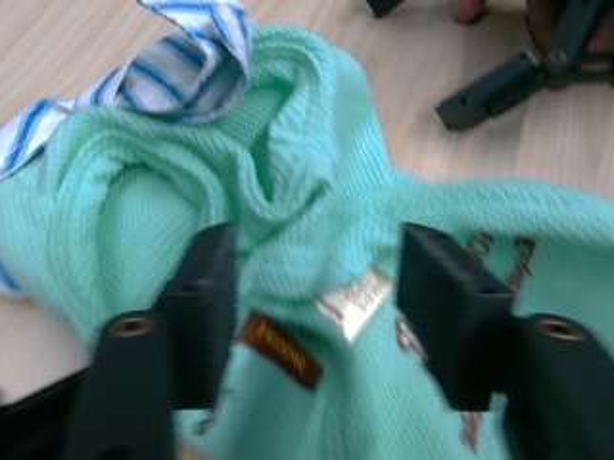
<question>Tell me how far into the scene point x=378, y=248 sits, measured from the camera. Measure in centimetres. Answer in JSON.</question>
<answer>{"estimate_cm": 15.6}</answer>
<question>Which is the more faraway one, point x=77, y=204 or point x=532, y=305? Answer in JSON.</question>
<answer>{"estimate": "point x=532, y=305"}</answer>
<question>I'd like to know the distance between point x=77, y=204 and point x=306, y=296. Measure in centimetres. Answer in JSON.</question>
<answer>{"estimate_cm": 8.2}</answer>
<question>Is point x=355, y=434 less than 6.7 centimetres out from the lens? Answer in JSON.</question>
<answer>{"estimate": false}</answer>
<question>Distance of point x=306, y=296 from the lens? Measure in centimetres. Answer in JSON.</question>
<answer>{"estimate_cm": 13.0}</answer>
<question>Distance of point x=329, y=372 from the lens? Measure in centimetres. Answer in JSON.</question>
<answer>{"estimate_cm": 13.3}</answer>
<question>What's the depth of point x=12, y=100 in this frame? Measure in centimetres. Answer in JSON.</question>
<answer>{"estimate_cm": 17.3}</answer>
